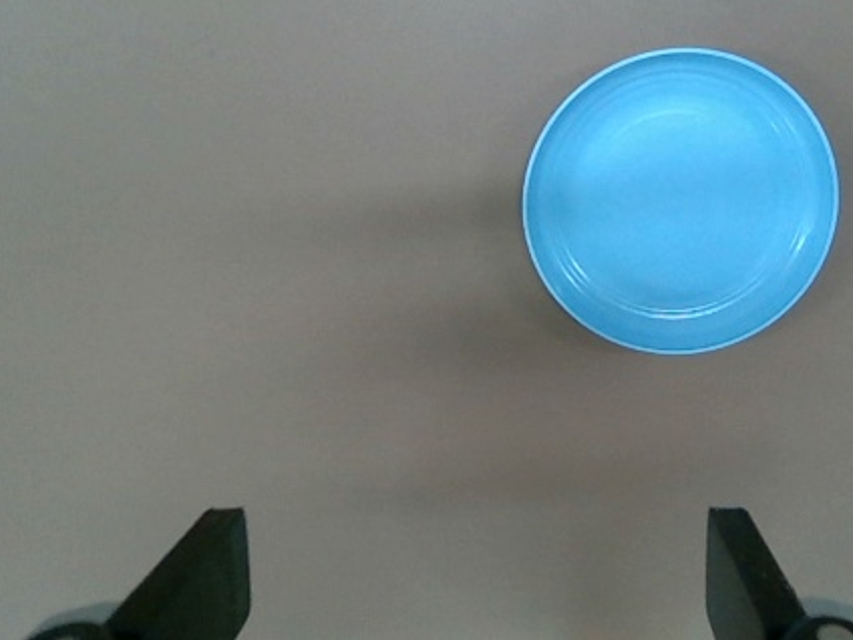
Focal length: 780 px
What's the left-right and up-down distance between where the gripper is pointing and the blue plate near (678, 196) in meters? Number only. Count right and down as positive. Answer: (0.107, -0.054)
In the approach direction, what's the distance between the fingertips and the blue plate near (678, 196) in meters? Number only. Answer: 0.350
